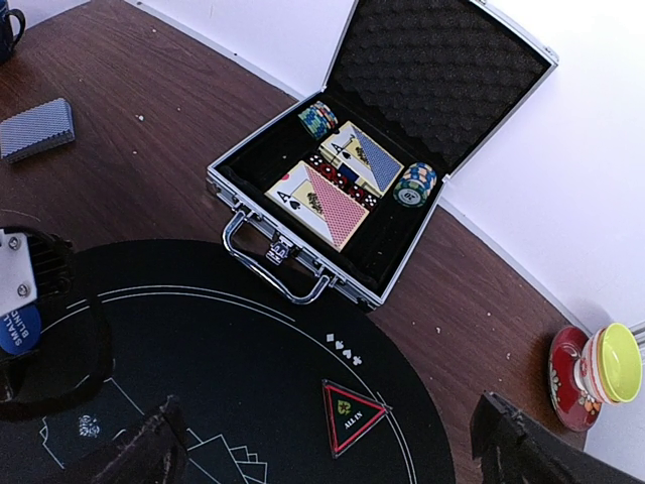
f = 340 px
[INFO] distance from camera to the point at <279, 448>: 23.7 cm.
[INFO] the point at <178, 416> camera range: 8.9 cm.
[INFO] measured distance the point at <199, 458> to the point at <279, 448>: 6.5 cm.
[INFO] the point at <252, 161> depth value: 33.3 cm.
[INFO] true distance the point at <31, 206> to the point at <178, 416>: 30.5 cm.
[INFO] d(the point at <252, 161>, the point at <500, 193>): 32.0 cm.
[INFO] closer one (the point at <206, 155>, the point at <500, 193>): The point at <206, 155>.
